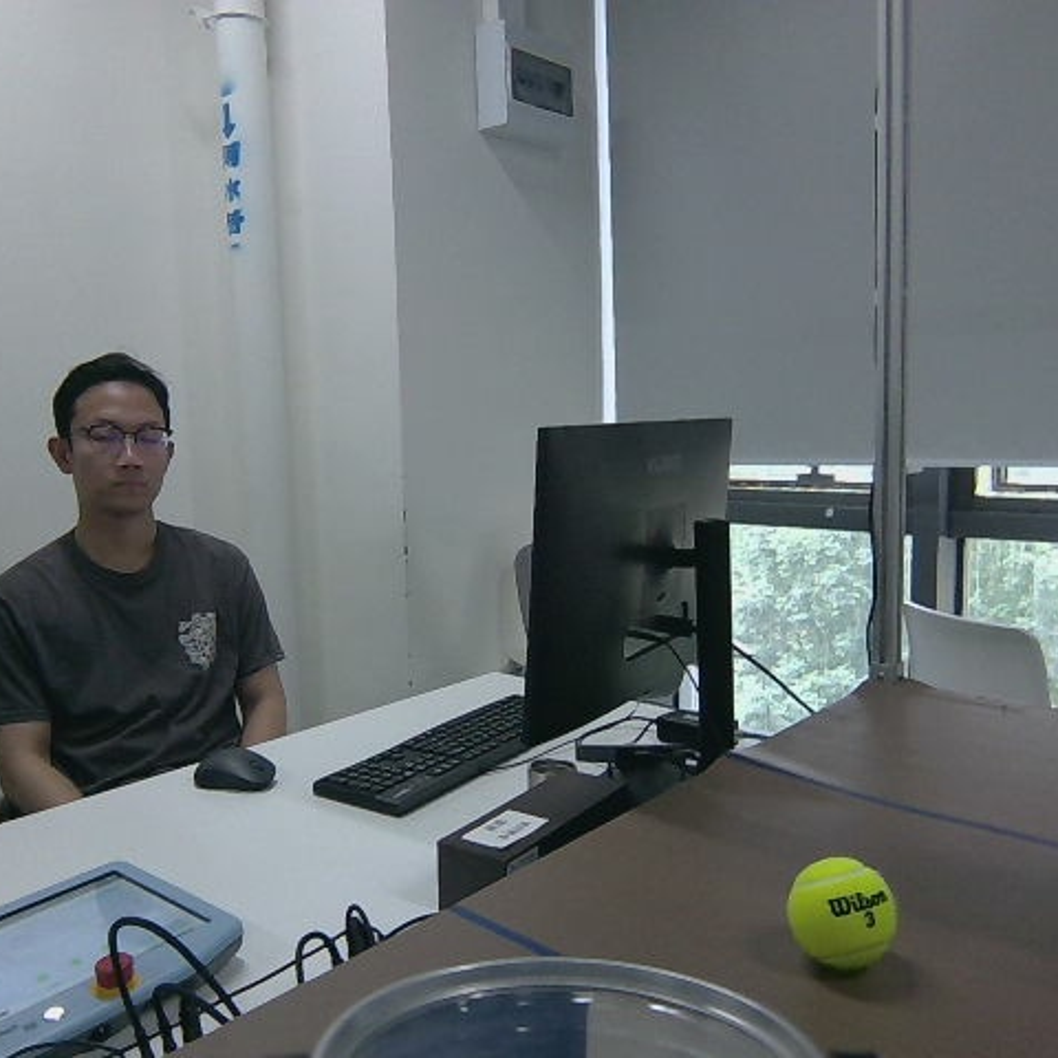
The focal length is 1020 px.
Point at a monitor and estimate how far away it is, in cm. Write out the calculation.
Location: (620, 552)
Endpoints: (629, 699), (638, 424)
Size in the image = sqrt((638 - 629)^2 + (699 - 424)^2) = 275 px
True size: about 30.5 cm
Distance = focal length * true size / size in the image = 1020 * 30.5 / 275 = 113.1 cm
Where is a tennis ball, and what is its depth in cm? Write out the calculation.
Location: (840, 909)
Endpoints: (841, 856), (841, 968)
Size in the image = 968 - 856 = 112 px
True size: about 6.8 cm
Distance = focal length * true size / size in the image = 1020 * 6.8 / 112 = 61.9 cm
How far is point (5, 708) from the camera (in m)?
1.502
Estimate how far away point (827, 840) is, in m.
0.814
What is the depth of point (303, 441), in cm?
247.8
